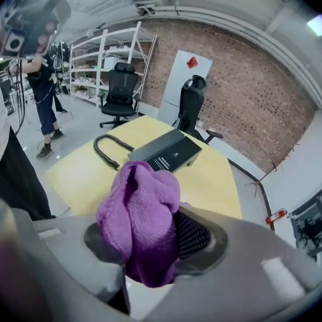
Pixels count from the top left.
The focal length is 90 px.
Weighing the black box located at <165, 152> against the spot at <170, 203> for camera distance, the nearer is the spot at <170, 203>.
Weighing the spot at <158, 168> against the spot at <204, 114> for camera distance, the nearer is the spot at <158, 168>.
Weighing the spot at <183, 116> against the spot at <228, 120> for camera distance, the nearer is the spot at <183, 116>.
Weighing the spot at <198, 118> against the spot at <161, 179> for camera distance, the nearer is the spot at <161, 179>.
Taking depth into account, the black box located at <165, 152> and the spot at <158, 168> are 52mm apart.
